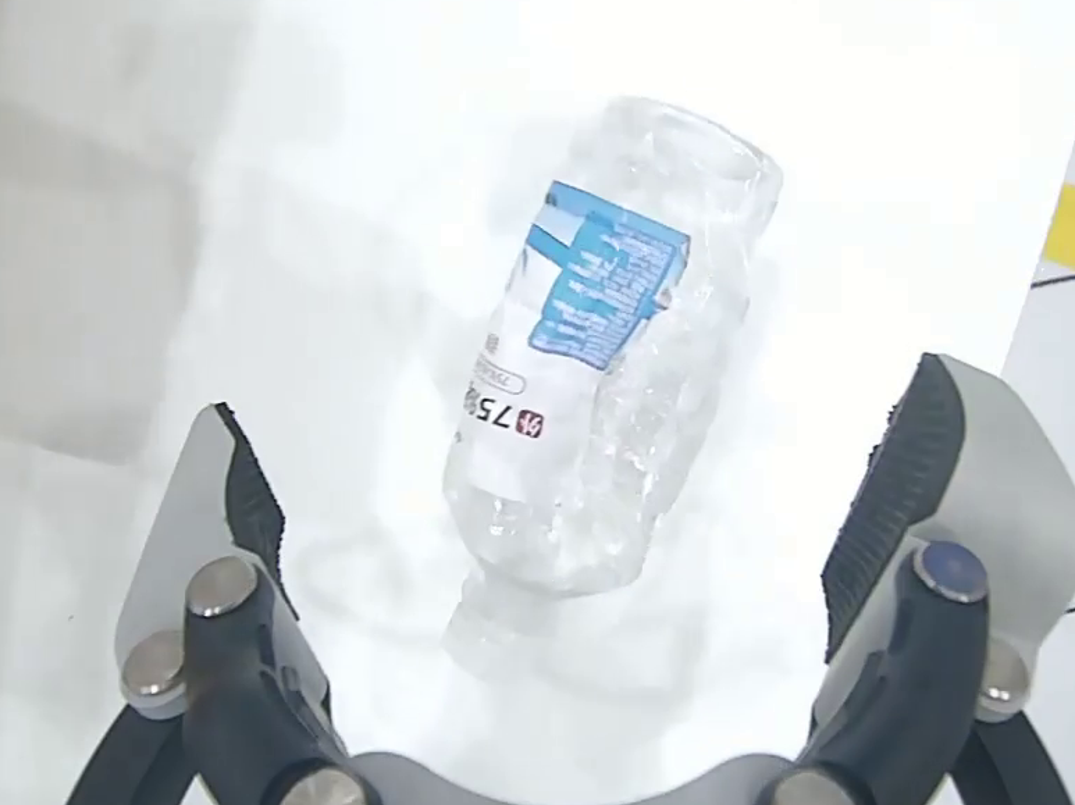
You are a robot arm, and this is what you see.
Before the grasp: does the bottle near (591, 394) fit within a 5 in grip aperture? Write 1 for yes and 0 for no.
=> 1
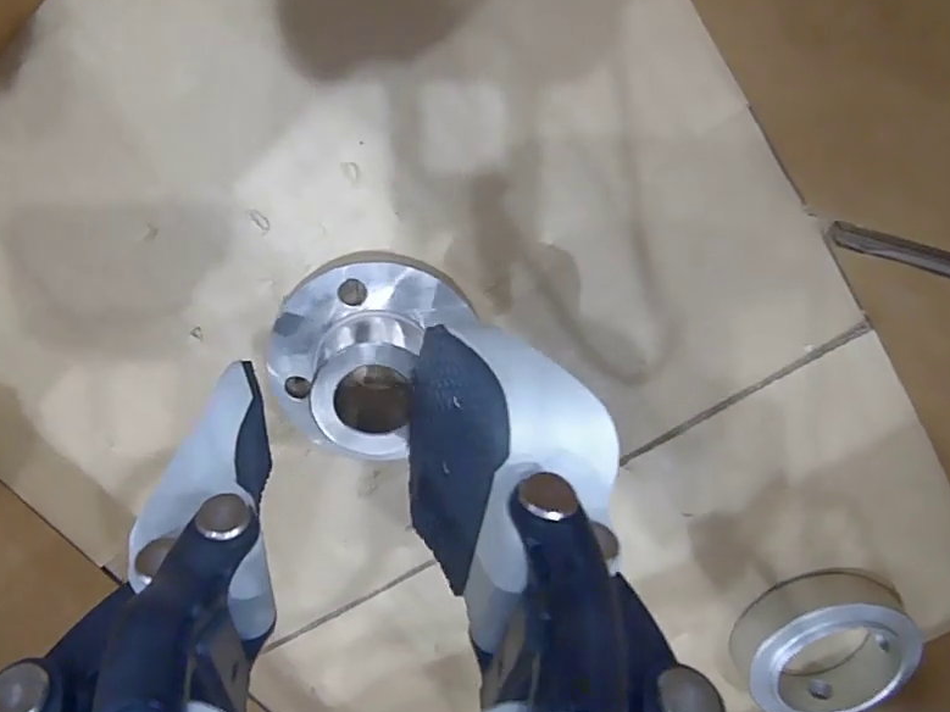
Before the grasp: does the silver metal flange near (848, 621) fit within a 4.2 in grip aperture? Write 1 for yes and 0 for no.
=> 1
